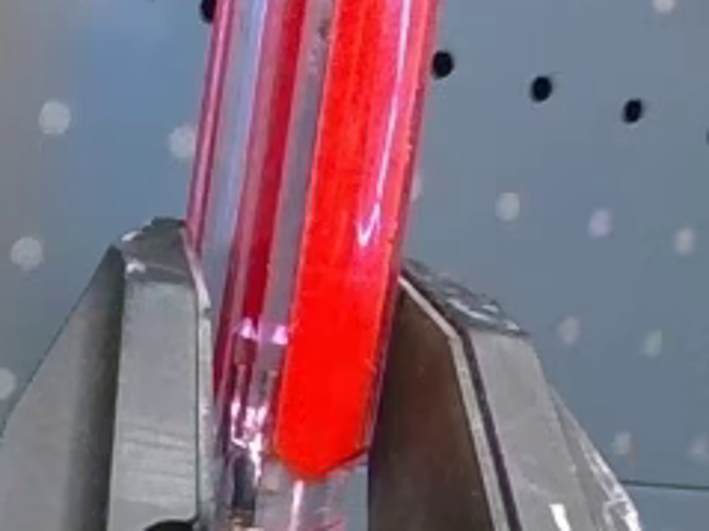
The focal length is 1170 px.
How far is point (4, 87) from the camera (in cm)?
20.9
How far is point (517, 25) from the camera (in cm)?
24.0
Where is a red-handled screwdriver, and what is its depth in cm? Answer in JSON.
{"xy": [321, 140], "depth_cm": 15.7}
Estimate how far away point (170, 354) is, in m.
0.141
